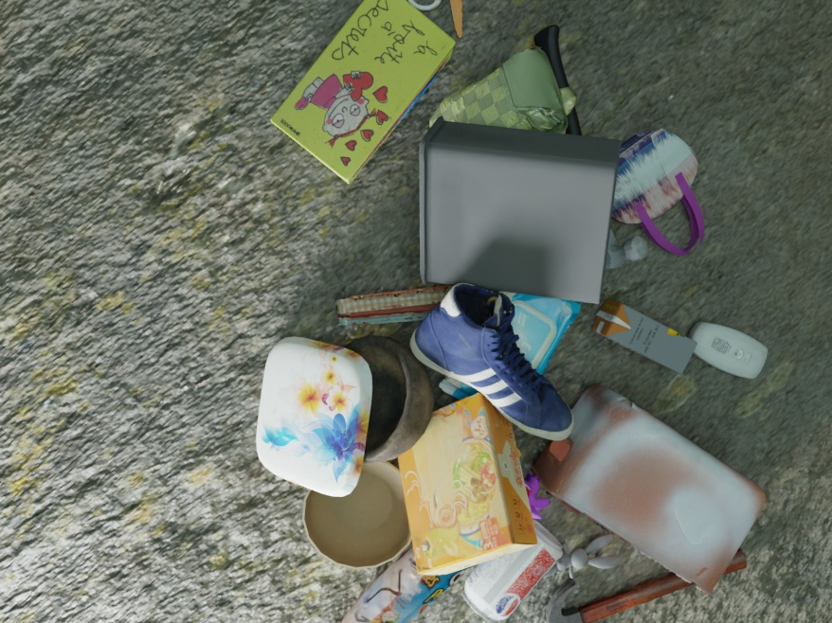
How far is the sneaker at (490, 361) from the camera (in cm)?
105.5
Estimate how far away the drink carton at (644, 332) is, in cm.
117.4
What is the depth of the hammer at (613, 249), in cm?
112.6
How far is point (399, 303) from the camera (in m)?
1.109
